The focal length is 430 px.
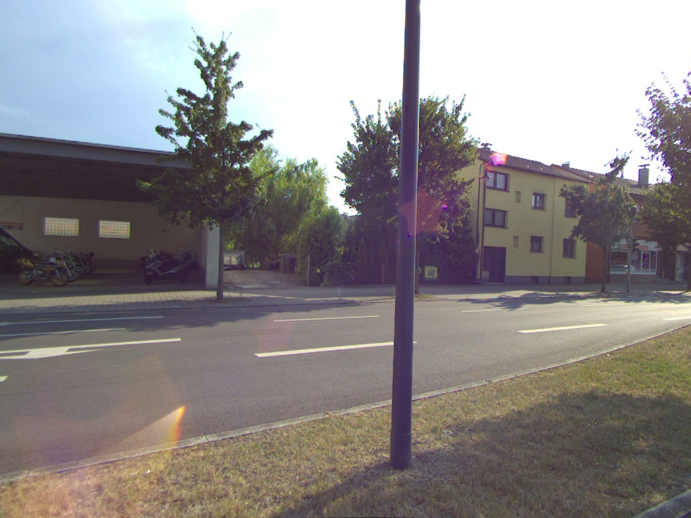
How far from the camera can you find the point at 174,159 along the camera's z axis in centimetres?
1714

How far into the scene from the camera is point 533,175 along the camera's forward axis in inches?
1070

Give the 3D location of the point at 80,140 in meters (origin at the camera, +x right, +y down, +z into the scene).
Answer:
(-9.26, -3.97, 15.49)

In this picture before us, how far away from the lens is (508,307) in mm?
13559

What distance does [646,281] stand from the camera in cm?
3096

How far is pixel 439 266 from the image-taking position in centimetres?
2419

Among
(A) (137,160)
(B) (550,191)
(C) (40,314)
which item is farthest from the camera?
(B) (550,191)

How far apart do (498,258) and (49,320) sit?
23198 millimetres

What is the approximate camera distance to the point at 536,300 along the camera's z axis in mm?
16067

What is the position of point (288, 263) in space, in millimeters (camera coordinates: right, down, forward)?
(-3244, 248, 24777)

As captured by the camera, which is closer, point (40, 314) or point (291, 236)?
point (40, 314)

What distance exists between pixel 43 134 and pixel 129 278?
7.16 meters

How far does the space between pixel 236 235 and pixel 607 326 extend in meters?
23.1

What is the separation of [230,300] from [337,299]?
3.63 metres

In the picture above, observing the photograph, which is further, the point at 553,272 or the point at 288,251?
the point at 553,272

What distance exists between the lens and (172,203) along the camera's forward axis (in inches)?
542

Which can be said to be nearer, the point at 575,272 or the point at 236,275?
the point at 236,275

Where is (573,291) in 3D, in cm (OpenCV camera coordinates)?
(1184, 162, 2138)

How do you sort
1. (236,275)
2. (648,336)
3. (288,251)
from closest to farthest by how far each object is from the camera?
(648,336)
(236,275)
(288,251)

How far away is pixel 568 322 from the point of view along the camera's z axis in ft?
33.6

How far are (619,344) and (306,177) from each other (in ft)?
84.4

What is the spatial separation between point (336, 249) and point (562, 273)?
52.9 ft

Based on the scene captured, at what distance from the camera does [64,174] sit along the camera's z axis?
875 inches
